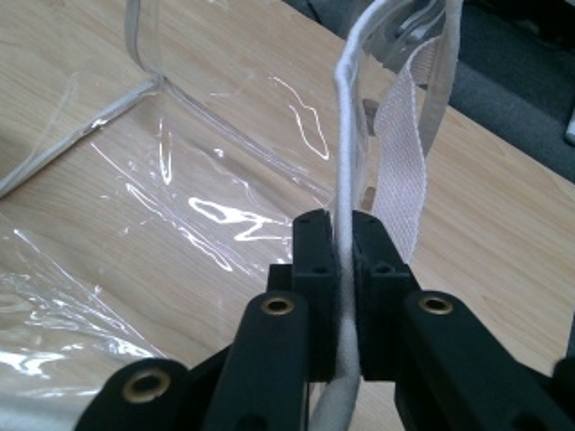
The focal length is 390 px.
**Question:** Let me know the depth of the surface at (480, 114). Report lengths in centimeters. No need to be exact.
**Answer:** 139 cm.

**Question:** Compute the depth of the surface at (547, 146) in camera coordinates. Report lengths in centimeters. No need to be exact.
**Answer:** 138 cm.

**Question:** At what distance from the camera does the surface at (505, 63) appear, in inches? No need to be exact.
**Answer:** 61 in.

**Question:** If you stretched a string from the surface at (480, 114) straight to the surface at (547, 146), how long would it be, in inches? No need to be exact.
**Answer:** 11 in.

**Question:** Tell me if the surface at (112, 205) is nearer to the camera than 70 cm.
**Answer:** Yep.

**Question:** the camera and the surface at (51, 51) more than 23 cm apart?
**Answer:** Yep.

